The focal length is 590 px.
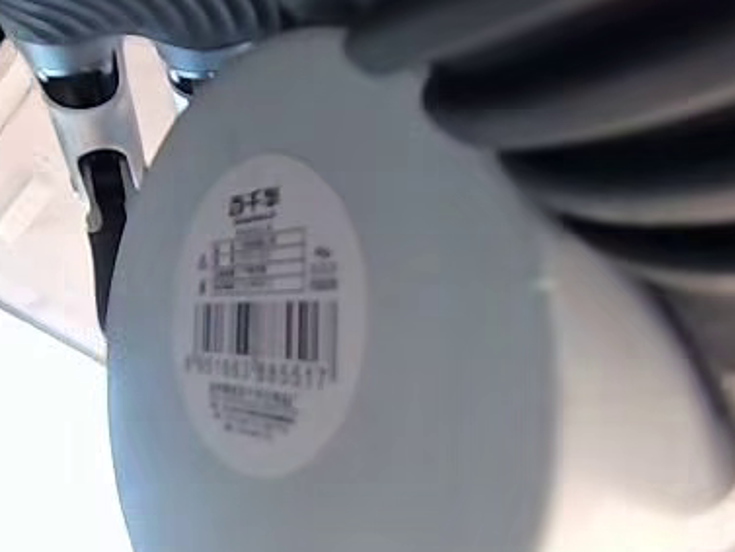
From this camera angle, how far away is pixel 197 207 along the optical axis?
0.278 ft

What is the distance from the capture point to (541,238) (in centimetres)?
5.9

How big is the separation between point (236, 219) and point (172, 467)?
39mm

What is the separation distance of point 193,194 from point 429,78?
0.040 meters

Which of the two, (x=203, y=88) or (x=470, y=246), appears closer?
(x=470, y=246)

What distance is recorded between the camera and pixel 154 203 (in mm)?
94

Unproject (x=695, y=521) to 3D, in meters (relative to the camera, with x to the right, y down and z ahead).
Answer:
(0.037, 0.028, 0.073)

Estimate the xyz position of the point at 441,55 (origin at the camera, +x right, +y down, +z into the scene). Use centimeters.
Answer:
(0.8, -2.4, 6.3)

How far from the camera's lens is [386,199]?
6.8cm

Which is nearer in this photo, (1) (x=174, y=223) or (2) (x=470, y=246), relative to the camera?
(2) (x=470, y=246)

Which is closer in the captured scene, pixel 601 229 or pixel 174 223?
pixel 601 229

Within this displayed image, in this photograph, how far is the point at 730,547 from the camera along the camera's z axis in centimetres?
8.3

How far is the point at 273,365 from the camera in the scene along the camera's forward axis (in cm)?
7.6

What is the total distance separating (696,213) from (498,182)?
0.062 feet

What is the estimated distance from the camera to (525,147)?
0.207 feet

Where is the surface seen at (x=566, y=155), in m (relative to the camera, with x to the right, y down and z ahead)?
(0.021, -0.013, 0.062)

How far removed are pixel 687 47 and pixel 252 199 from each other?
0.170ft

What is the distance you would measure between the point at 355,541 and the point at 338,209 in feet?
0.123

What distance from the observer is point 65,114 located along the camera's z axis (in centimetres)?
11.6

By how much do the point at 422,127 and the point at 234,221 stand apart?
0.030 metres

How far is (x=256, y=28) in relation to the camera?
0.287ft
